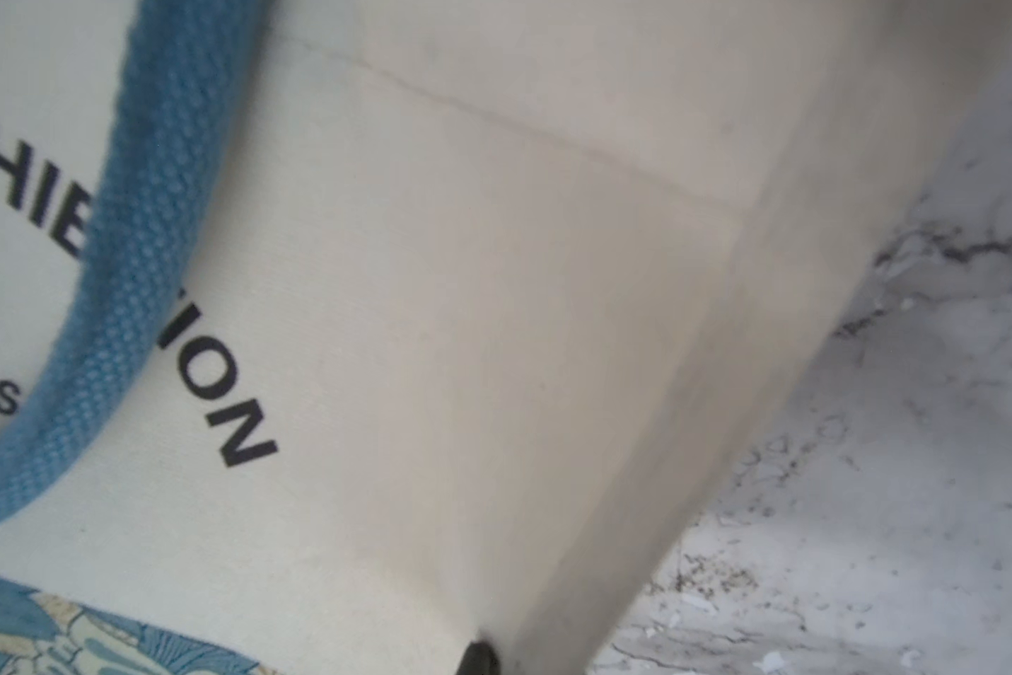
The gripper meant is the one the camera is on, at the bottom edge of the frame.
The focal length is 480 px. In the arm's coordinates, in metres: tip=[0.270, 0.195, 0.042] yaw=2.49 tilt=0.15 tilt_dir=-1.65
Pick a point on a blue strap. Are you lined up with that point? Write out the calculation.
Blue strap: pixel (199, 22)
Going straight down, the gripper lands at: (509, 673)
Gap right in the picture ≈ -0.044 m
Gap up in the picture ≈ 0.104 m
Picture right, in the arm's axes = (cos(yaw), sin(yaw)) = (cos(2.49), sin(2.49)) = (-0.795, 0.606)
Picture up, in the arm's axes = (-sin(yaw), cos(yaw)) = (-0.606, -0.795)
Move = gap right * picture right + gap up * picture up = -0.044 * (-0.795, 0.606) + 0.104 * (-0.606, -0.795) = (-0.028, -0.109) m
Goal = tip + move = (0.270, 0.195) + (-0.028, -0.109) = (0.242, 0.086) m
Length of the move = sqrt((-0.028)^2 + (-0.109)^2) = 0.113 m
Lined up (within 0.02 m)? 0.113 >= 0.02, so no
